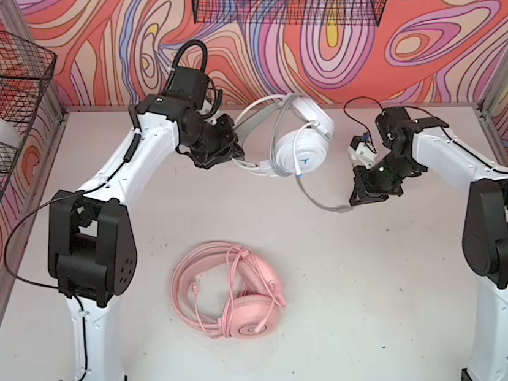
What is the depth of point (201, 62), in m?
0.859
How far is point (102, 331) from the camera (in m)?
0.578
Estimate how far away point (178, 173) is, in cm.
109.6
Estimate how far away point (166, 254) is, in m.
0.959
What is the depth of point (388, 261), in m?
0.952
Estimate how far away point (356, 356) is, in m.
0.827
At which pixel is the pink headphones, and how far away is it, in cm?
(256, 305), 79.4 cm
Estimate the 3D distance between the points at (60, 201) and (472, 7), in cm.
101.5
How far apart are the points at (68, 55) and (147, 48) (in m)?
0.204
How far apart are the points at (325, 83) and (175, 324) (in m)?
0.729
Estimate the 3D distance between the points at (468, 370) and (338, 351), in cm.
23.0
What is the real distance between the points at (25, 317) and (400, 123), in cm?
79.7
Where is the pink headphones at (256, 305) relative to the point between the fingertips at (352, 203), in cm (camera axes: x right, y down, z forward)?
-21.2, 15.9, -19.3
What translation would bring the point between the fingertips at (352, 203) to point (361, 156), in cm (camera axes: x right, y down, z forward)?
1.3, -10.3, -3.5
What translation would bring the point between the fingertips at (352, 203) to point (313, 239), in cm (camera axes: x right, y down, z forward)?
-8.5, 7.9, -0.4
